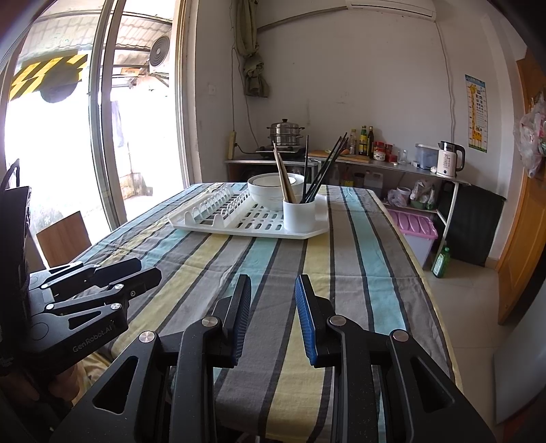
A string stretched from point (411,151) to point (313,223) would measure 1.54 m.
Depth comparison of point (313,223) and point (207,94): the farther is point (207,94).
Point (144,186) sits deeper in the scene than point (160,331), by 2.77 m.
